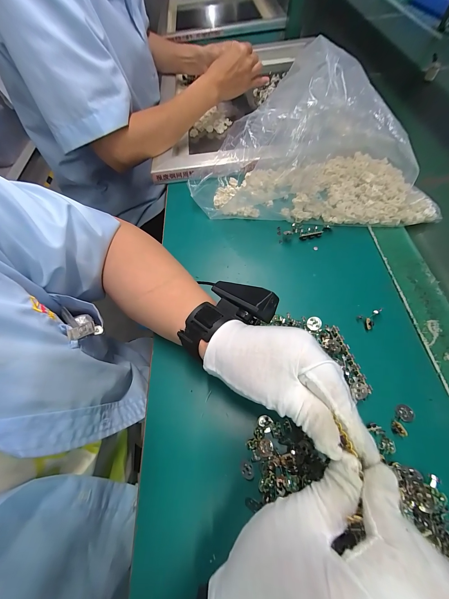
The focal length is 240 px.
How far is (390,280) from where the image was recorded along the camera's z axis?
0.314 m

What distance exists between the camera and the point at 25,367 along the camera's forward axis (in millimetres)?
170

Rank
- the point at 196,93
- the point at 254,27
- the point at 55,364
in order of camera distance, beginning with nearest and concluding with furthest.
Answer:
the point at 55,364 → the point at 196,93 → the point at 254,27

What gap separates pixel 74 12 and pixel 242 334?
1.522 ft

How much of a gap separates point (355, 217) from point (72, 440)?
424 mm

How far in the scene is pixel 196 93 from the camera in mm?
430

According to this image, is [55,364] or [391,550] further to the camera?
[55,364]

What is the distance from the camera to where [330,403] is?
6.16 inches

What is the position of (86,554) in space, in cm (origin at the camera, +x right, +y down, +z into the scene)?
(-11.5, 21.3, 19.4)

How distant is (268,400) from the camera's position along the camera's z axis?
0.168 metres

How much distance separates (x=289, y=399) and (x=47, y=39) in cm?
50.3

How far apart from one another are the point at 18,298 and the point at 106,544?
0.774 feet

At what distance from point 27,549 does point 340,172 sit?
54.5 cm

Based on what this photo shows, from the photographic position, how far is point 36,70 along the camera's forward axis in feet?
1.049

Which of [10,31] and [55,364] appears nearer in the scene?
[55,364]

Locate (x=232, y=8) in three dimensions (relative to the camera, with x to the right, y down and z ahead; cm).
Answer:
(3.3, -125.6, 106.0)

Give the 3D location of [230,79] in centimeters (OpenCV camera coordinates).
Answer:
(1.1, -40.8, 45.2)

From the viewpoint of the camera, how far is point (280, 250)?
366 millimetres

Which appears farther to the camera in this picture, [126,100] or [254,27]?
[254,27]

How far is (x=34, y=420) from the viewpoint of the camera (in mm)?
169

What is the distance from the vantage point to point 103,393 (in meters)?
0.232

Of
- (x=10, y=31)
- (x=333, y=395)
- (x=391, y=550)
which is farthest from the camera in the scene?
(x=10, y=31)

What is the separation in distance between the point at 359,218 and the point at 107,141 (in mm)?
402
